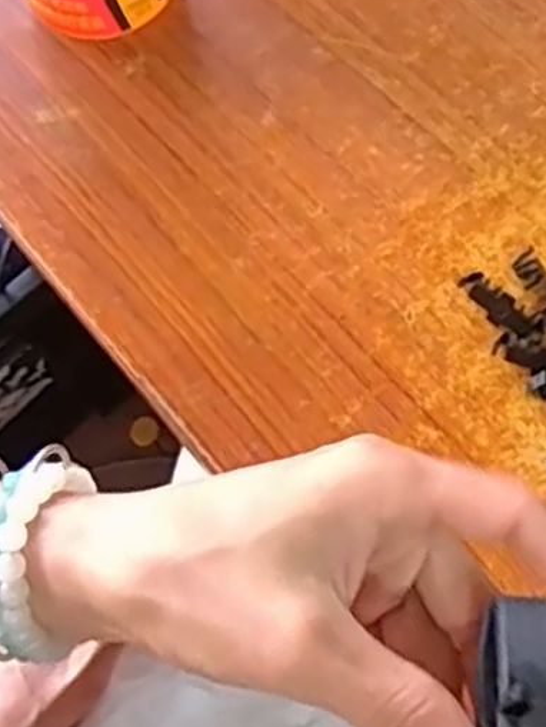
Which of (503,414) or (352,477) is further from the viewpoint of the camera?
(503,414)

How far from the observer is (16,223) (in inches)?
14.51

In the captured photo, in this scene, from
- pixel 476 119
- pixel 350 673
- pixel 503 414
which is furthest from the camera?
pixel 476 119

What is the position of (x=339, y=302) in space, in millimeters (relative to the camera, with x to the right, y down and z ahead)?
(26, -25, 347)

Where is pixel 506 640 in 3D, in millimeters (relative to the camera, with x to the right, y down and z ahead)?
(55, 63, 227)

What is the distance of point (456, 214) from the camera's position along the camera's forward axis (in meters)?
0.357

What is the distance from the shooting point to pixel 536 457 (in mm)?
325

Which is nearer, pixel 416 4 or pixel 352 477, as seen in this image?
pixel 352 477

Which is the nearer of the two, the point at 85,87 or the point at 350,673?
the point at 350,673

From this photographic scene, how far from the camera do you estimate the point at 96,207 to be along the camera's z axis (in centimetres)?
37.0

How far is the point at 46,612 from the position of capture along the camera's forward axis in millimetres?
258

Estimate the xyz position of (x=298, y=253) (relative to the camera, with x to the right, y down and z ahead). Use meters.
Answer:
(0.010, -0.045, 0.356)

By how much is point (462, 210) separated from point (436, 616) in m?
0.169

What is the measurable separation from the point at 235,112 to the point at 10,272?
346 millimetres

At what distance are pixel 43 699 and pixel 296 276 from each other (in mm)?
269

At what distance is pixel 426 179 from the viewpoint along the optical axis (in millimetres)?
363

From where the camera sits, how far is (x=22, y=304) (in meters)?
0.680

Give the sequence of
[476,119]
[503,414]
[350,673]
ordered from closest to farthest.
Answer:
[350,673], [503,414], [476,119]

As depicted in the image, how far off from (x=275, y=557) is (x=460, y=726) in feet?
0.180

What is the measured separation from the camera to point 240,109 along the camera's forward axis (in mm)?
383

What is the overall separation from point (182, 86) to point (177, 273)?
3.60 inches

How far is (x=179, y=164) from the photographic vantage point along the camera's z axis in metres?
0.373

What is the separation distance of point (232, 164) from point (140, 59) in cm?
7.1
